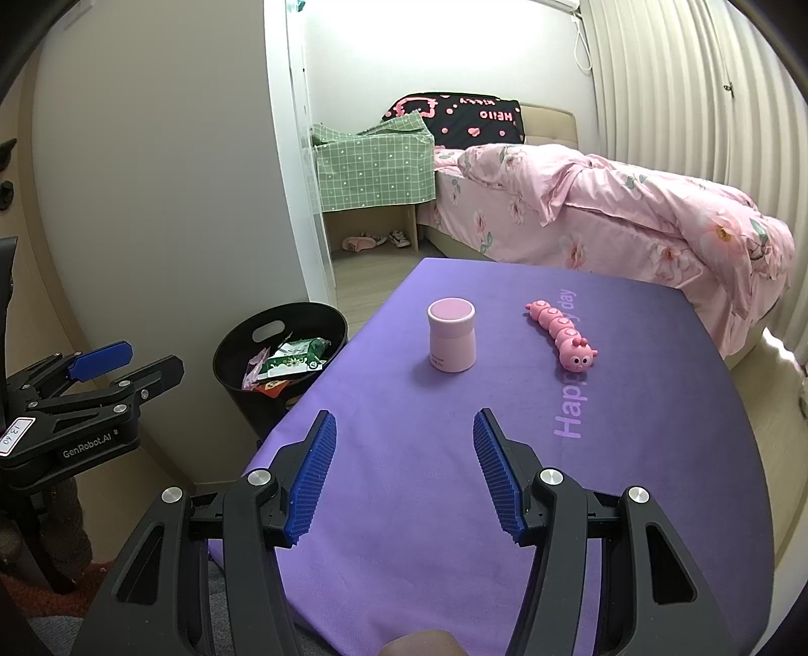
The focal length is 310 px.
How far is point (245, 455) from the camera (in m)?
0.690
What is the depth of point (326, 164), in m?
1.562
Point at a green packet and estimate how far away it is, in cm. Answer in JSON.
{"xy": [298, 356], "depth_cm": 37.2}
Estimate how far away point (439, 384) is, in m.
0.326
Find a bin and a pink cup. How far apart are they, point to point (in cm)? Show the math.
Bin: pixel (304, 320), depth ≈ 52.2 cm
Pink cup: pixel (453, 342), depth ≈ 32.0 cm
Difference in the image plane ≈ 22.6 cm
Depth difference = 52.2 − 32.0 = 20.2 cm
Distance = √(difference in the image plane² + depth difference²) = √(22.6² + 20.2²) = 30.3 cm
